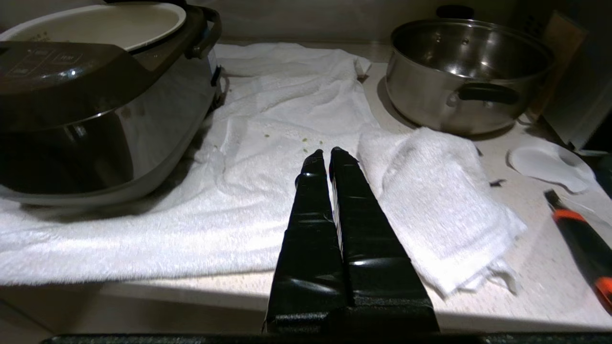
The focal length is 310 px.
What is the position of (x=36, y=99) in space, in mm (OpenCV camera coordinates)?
(-224, -63, 255)

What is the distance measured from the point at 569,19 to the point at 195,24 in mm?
558

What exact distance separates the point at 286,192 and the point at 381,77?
0.37 m

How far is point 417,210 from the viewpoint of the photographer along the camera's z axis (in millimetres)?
338

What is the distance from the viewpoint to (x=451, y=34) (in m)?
0.58

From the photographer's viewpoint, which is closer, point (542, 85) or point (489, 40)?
point (542, 85)

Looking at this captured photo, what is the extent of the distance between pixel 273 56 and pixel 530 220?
54.7 cm

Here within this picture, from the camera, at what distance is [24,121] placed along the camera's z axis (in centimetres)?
26.2

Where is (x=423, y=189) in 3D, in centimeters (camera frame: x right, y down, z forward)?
(13.2, 1.7, 34.0)

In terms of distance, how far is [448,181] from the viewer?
0.34m

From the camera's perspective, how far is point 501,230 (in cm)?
32.7

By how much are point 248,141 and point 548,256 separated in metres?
0.41

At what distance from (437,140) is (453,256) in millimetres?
137

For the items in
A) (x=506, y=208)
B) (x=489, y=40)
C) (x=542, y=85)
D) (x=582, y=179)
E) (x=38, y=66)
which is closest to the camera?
(x=38, y=66)

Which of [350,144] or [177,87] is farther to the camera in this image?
[350,144]

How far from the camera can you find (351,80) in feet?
1.92

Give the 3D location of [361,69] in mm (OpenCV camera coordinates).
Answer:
(113, -211, 614)

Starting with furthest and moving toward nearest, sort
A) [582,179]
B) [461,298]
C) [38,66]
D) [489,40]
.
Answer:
[489,40] > [582,179] > [461,298] > [38,66]

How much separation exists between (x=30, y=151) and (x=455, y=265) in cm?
43.0

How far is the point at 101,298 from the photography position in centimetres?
35.9

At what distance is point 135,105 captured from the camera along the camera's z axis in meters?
0.30

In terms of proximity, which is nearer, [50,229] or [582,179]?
[50,229]

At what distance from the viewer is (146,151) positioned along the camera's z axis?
1.086 feet
